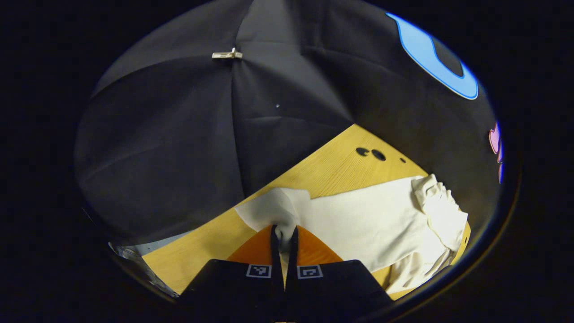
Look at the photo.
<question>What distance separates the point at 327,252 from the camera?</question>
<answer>Approx. 88 millimeters.</answer>
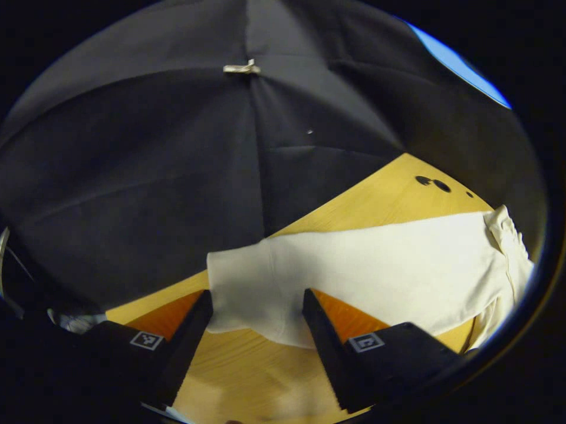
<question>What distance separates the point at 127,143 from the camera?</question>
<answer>Approx. 318 millimeters.</answer>
